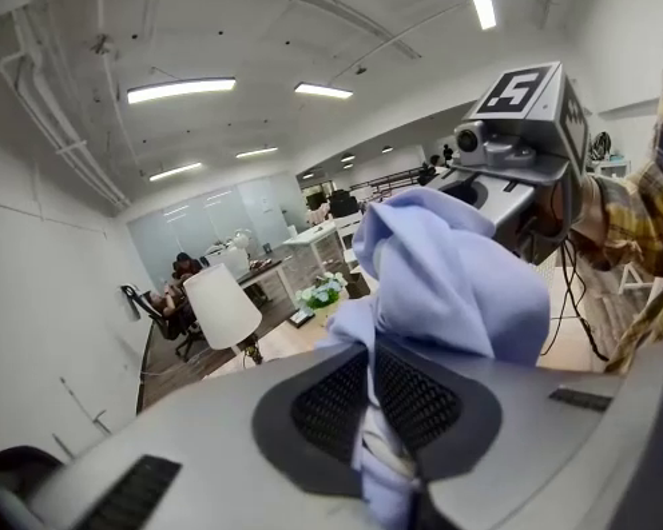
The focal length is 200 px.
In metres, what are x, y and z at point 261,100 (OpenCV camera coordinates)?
(-1.621, -3.383, 3.405)

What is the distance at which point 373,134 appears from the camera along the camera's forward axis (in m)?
3.963

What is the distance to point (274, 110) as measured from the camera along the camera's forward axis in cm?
403.3

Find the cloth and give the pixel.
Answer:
(456, 277)

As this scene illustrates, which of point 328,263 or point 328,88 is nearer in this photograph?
point 328,88

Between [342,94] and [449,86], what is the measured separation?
202.1 cm

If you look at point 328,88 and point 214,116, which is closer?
point 328,88

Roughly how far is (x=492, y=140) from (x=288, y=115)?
603.6cm

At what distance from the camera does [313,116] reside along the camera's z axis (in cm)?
470.7

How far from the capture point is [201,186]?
4714 millimetres

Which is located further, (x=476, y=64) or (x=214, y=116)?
(x=214, y=116)

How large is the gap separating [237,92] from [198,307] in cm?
425.5

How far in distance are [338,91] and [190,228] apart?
4.687m

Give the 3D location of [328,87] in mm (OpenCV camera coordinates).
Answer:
(-149, -2668, 2386)

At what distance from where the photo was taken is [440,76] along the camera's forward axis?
239.8 cm

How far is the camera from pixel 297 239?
8.240 feet

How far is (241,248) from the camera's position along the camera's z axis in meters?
1.773

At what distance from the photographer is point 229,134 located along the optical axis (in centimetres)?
448.6
